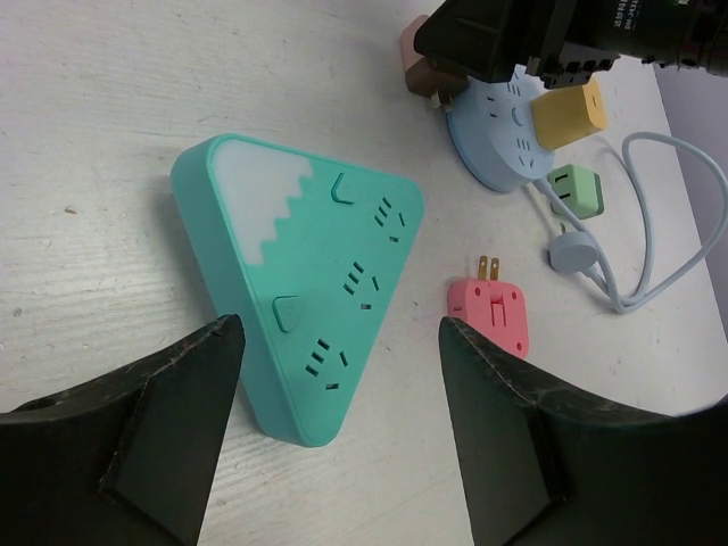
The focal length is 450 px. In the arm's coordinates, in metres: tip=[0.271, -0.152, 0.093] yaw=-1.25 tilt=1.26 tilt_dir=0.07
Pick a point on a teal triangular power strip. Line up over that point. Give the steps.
Teal triangular power strip: pixel (308, 286)
Where the gripper would land: (284, 340)
Error right in the image ≈ 0.010 m
Error up in the image ≈ 0.024 m
Image right, in the arm's axes = (cos(yaw), sin(yaw)) = (cos(-1.25), sin(-1.25)) = (0.315, -0.949)
Image up, in the arm's axes = (-sin(yaw), cos(yaw)) = (0.949, 0.315)
Move = error right × image right + error up × image up = 0.010 × (0.315, -0.949) + 0.024 × (0.949, 0.315) = (0.026, -0.002) m
Goal = tip + move = (0.271, -0.152) + (0.026, -0.002) = (0.297, -0.154) m
Distance to move = √(0.026² + (-0.002)²) = 0.026 m
Lined up to begin with (within 0.02 m)? 0.026 ≥ 0.02, so no
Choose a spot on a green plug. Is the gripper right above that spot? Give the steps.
Green plug: pixel (579, 189)
Where the gripper would land: (284, 340)
Error right in the image ≈ 0.278 m
Error up in the image ≈ 0.154 m
Image right, in the arm's axes = (cos(yaw), sin(yaw)) = (cos(-1.25), sin(-1.25)) = (0.315, -0.949)
Image up, in the arm's axes = (-sin(yaw), cos(yaw)) = (0.949, 0.315)
Move = error right × image right + error up × image up = 0.278 × (0.315, -0.949) + 0.154 × (0.949, 0.315) = (0.234, -0.215) m
Goal = tip + move = (0.271, -0.152) + (0.234, -0.215) = (0.505, -0.367) m
Distance to move = √(0.234² + (-0.215)²) = 0.318 m
Lined up (within 0.02 m)? 0.318 ≥ 0.02, so no
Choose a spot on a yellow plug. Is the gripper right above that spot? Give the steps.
Yellow plug: pixel (569, 112)
Where the gripper would land: (284, 340)
Error right in the image ≈ 0.208 m
Error up in the image ≈ 0.182 m
Image right, in the arm's axes = (cos(yaw), sin(yaw)) = (cos(-1.25), sin(-1.25)) = (0.315, -0.949)
Image up, in the arm's axes = (-sin(yaw), cos(yaw)) = (0.949, 0.315)
Move = error right × image right + error up × image up = 0.208 × (0.315, -0.949) + 0.182 × (0.949, 0.315) = (0.238, -0.140) m
Goal = tip + move = (0.271, -0.152) + (0.238, -0.140) = (0.509, -0.292) m
Distance to move = √(0.238² + (-0.140)²) = 0.276 m
Lined up (within 0.02 m)? 0.276 ≥ 0.02, so no
